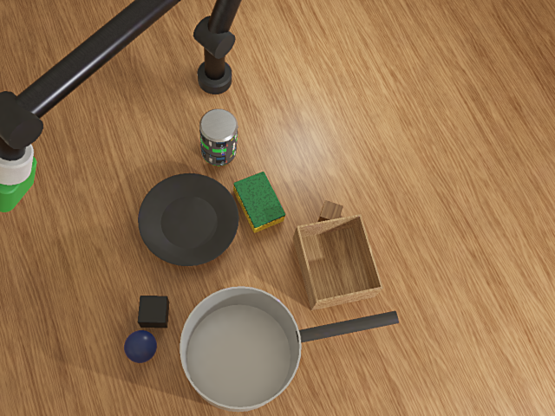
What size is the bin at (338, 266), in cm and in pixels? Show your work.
Real size ≈ 15.9 cm
Opposite edges: (327, 220), (347, 302)
Apparent size = √((347 − 327)² + (302 − 220)²) = 84 px
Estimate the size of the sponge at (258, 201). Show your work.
Real size ≈ 10.8 cm
Opposite edges: (247, 178), (270, 225)
Apparent size = √((270 − 247)² + (225 − 178)²) = 52 px
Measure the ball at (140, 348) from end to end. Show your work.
Real size ≈ 5.4 cm
Opposite edges: (140, 330), (140, 362)
Apparent size = 362 − 330 = 32 px
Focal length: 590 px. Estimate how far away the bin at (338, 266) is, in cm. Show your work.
Distance from the camera = focal length × real size / apparent size = 590 × 15.9 / 84 = 111.7 cm
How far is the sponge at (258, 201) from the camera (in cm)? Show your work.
Distance from the camera = focal length × real size / apparent size = 590 × 10.8 / 52 = 122.5 cm
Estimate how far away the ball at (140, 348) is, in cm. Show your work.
Distance from the camera = focal length × real size / apparent size = 590 × 5.4 / 32 = 99.6 cm
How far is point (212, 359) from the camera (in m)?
1.076
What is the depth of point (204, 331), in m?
1.094
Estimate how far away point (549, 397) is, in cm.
110.8
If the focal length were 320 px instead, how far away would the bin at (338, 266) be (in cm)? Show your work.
Distance from the camera = focal length × real size / apparent size = 320 × 15.9 / 84 = 60.6 cm
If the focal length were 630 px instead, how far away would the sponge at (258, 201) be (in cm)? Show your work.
Distance from the camera = focal length × real size / apparent size = 630 × 10.8 / 52 = 130.8 cm
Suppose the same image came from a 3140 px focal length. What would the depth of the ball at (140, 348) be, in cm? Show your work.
Distance from the camera = focal length × real size / apparent size = 3140 × 5.4 / 32 = 529.9 cm
